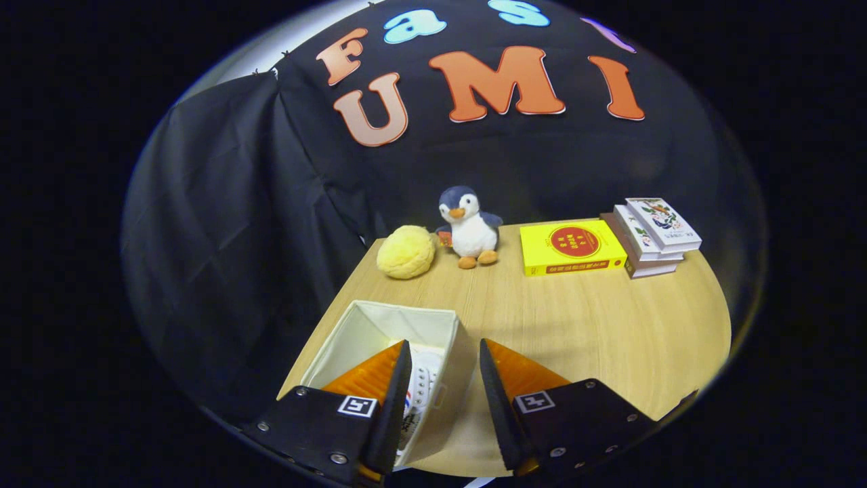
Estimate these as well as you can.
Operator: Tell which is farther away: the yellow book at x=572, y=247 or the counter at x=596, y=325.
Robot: The yellow book.
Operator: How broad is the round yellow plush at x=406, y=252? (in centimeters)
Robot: 15.6 centimeters.
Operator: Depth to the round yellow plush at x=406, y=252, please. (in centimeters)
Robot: 58.5 centimeters.
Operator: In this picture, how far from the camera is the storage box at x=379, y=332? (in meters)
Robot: 0.402 meters.
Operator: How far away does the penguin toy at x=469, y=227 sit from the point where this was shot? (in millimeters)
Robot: 569 millimeters.
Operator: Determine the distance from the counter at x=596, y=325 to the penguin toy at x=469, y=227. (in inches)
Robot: 16.0 inches.
